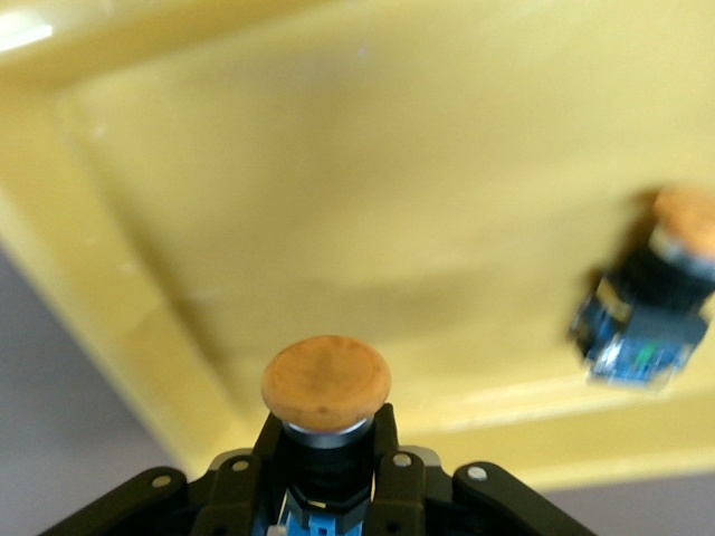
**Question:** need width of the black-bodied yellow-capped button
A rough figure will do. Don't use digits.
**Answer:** four centimetres

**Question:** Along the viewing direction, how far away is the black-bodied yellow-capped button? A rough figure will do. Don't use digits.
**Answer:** thirteen centimetres

